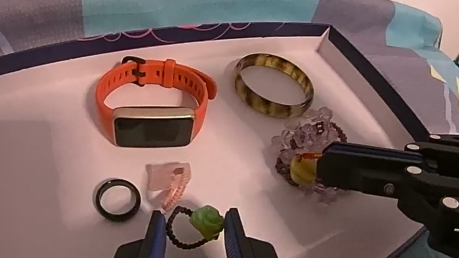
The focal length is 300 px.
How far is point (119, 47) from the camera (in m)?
0.19
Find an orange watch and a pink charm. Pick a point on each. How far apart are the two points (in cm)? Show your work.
Orange watch: at (125, 125), depth ≈ 14.9 cm
Pink charm: at (171, 178), depth ≈ 15.0 cm
Offset in the image plane ≈ 3.5 cm
Depth offset = 15.0 − 14.9 = 0.1 cm
Distance = √(offset in the image plane² + depth offset²) = √(3.5² + 0.1²) = 3.5 cm
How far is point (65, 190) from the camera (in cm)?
14.0
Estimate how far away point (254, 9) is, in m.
0.28
